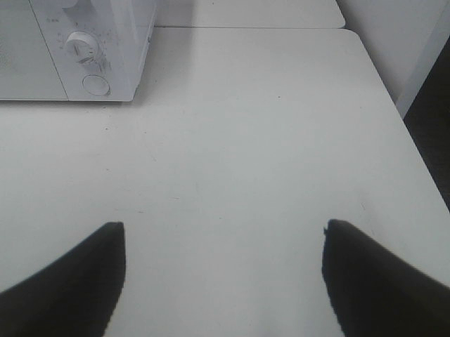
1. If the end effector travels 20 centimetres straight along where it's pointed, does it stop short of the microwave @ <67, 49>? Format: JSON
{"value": true}
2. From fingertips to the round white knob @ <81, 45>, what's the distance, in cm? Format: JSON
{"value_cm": 38.9}
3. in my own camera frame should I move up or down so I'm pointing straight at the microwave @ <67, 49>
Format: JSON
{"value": "up"}
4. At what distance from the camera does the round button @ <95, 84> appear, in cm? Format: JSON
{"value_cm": 49.1}
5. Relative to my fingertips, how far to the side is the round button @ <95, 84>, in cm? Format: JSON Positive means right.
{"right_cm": -17.1}
